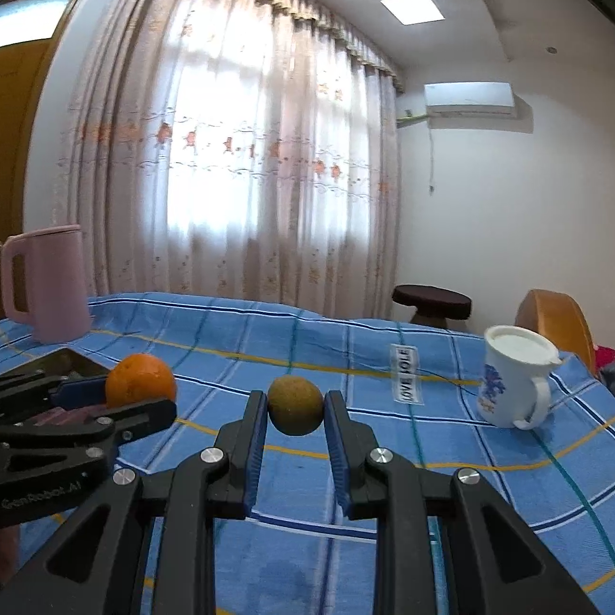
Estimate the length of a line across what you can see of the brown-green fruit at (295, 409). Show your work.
Physical span ≈ 2.7 cm
Endpoints: (295, 375), (295, 435)
Span in pixels = 435 − 375 = 60 px
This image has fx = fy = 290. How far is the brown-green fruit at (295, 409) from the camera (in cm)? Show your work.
Depth = focal length × physical span ÷ span in pixels = 290 × 2.7 ÷ 60 = 13.1 cm
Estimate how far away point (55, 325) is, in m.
0.410
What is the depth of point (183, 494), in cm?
6.2
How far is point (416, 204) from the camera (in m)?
2.228
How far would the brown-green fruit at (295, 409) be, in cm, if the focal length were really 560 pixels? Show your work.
Depth = focal length × physical span ÷ span in pixels = 560 × 2.7 ÷ 60 = 25.2 cm
